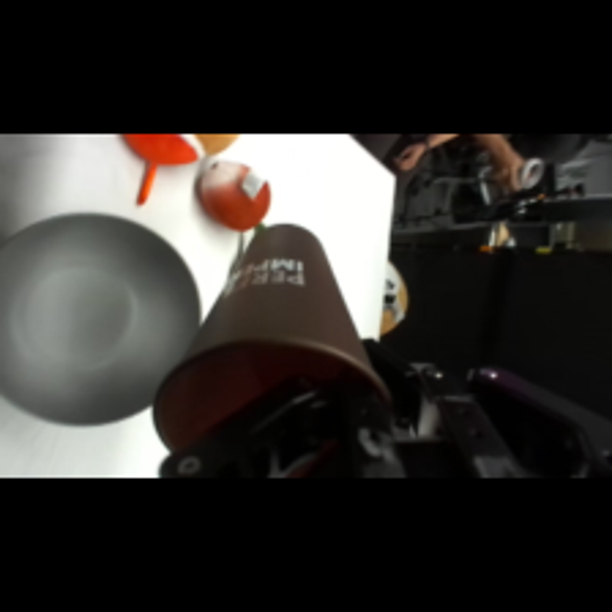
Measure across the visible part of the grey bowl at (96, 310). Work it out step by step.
Actual span: about 17.7 cm
Edges: (99, 217), (99, 422)
Apparent span = 422 - 217 = 205 px
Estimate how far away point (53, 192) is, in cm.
29.1
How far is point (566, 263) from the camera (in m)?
0.996
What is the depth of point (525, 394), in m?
0.109
